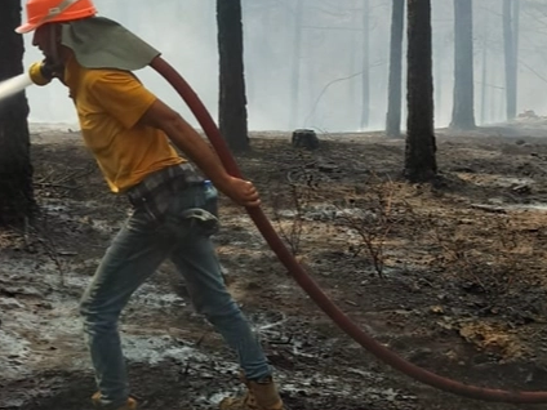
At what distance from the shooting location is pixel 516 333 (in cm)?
575

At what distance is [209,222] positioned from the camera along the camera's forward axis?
12.9 feet

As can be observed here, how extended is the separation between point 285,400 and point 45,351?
1.46m

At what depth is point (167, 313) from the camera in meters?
5.87

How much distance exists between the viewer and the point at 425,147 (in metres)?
10.3

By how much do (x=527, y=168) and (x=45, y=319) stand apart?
8333 mm

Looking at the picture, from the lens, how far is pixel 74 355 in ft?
16.7

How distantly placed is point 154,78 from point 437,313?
3920 cm

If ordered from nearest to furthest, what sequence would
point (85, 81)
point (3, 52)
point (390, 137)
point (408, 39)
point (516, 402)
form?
point (85, 81) < point (516, 402) < point (3, 52) < point (408, 39) < point (390, 137)

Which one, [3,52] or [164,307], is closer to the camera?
[164,307]

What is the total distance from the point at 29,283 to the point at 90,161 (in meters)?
4.09

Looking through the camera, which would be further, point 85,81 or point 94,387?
point 94,387

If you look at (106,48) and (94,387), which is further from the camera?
(94,387)

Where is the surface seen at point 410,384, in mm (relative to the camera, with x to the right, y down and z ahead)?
(811, 1066, 4944)

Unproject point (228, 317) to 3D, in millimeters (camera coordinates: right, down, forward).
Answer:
(-209, 546, 4153)

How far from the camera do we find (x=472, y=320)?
5.98m

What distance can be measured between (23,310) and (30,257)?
1.17 metres

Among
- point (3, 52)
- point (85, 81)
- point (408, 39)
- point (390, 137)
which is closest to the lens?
point (85, 81)

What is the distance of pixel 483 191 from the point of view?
10.2 metres

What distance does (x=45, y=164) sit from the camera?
396 inches

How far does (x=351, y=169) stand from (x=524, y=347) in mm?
5928

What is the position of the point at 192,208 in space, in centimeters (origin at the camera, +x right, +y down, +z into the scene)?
(-36, 2, 393)

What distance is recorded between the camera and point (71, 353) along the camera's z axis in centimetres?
511
